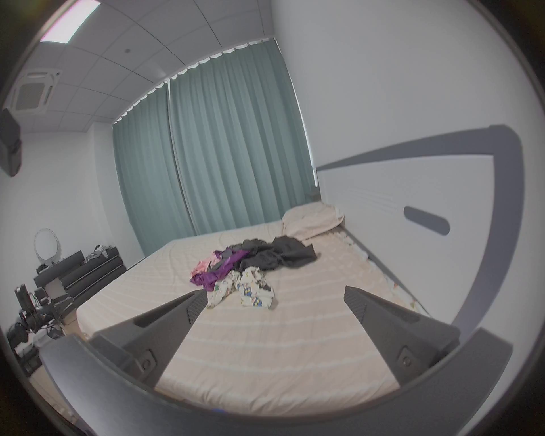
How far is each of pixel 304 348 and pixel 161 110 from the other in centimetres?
295.9

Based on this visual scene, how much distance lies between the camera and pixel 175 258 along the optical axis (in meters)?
1.120

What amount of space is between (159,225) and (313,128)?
2.634m

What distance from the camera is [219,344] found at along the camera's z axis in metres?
0.347

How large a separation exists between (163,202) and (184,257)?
1418mm

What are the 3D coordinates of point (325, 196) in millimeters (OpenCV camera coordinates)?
(470, -189, 1252)

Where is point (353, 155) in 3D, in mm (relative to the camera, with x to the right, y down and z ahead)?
(379, -290, 602)

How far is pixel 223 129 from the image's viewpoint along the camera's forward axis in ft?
5.322

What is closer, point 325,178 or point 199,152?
point 325,178

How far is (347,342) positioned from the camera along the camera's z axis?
0.276m

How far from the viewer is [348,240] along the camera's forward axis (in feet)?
2.537

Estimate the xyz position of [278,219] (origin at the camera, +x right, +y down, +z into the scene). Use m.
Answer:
(0.084, 0.017, 1.881)

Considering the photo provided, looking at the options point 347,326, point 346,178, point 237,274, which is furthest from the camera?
point 346,178

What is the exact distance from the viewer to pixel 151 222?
6.959ft

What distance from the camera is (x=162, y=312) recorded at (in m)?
0.051

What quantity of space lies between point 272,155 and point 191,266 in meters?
1.452

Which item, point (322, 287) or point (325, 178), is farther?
point (325, 178)

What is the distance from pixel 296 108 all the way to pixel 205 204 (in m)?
1.699

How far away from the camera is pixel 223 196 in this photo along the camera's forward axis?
6.093 ft

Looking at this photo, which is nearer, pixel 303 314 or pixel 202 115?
pixel 303 314

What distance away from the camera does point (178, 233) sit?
210.3 cm

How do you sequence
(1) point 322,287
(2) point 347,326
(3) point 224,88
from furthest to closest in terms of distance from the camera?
1. (3) point 224,88
2. (1) point 322,287
3. (2) point 347,326

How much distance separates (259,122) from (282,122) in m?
0.284
